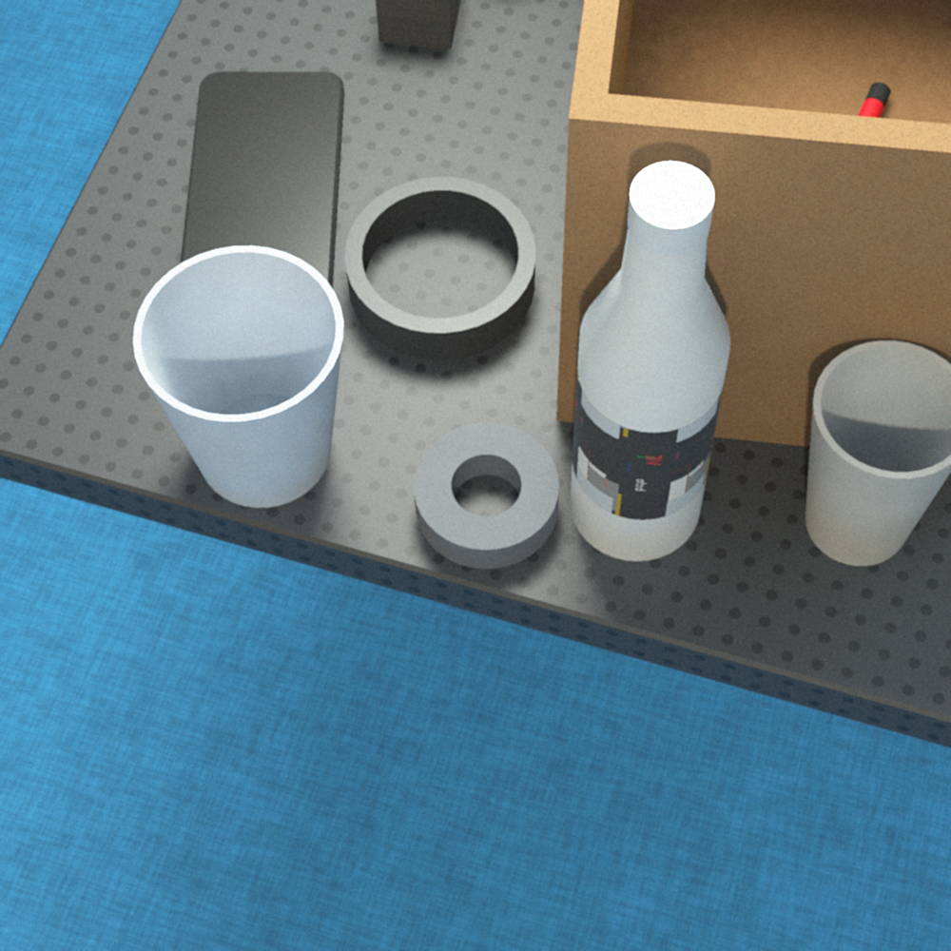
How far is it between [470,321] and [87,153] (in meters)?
1.214

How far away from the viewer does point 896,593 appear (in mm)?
862

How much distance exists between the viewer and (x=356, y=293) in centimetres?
91.8

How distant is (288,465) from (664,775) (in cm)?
90.1

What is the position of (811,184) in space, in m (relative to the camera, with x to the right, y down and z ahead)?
(0.128, -0.111, 0.733)

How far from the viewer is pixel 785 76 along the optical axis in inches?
39.61

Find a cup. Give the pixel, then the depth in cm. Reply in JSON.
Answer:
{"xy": [243, 363], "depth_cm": 89.5}

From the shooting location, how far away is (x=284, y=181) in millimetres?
971

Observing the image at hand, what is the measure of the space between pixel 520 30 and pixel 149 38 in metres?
1.160

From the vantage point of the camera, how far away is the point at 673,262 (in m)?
0.697

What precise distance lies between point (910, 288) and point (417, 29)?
1.144 feet

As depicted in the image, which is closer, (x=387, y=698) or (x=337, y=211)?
(x=337, y=211)

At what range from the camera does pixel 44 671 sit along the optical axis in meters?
1.733

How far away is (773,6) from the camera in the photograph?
3.379ft

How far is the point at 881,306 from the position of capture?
2.612 feet

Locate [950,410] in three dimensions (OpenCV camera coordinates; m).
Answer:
(0.201, -0.028, 0.812)

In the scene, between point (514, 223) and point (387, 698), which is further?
point (387, 698)

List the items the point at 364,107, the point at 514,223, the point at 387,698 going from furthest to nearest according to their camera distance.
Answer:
the point at 387,698 → the point at 364,107 → the point at 514,223
